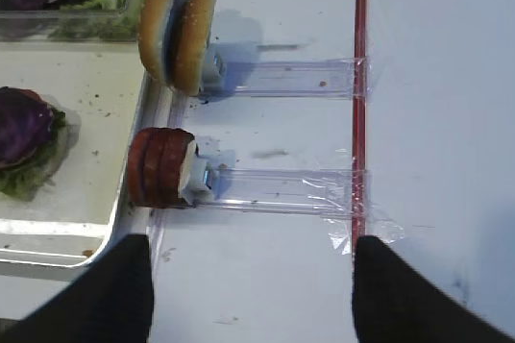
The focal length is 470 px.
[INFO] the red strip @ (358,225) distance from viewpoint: 0.37 m.
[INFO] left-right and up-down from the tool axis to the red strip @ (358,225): 0.08 m right; 0.12 m down.
